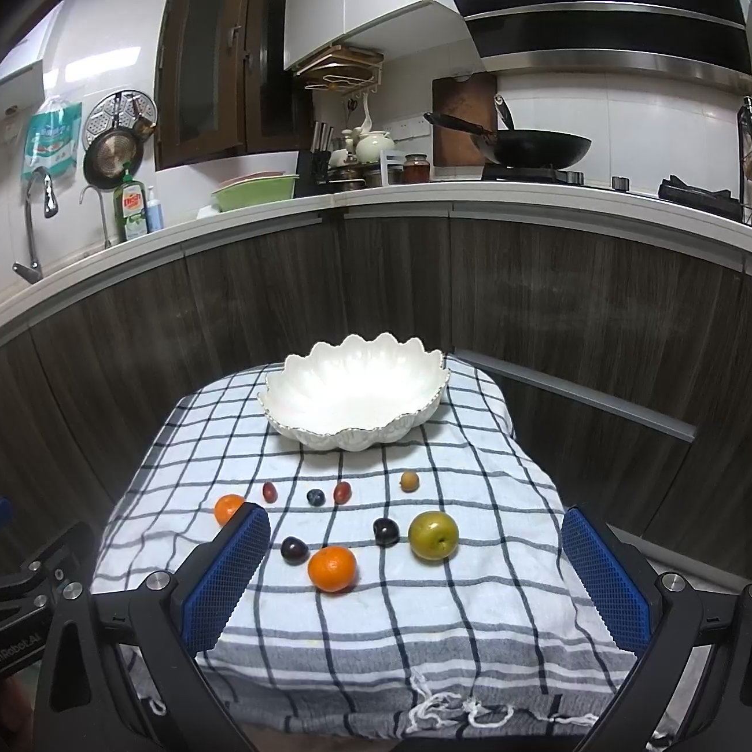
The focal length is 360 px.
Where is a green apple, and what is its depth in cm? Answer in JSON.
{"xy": [431, 534], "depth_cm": 30.7}
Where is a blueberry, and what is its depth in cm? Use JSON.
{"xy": [386, 534], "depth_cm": 33.3}
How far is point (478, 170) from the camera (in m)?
1.073
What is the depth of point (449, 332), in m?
0.834
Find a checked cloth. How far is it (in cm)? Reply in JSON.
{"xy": [492, 641], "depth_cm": 23.5}
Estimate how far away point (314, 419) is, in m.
0.531
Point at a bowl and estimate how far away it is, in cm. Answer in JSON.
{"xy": [354, 395], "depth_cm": 58.4}
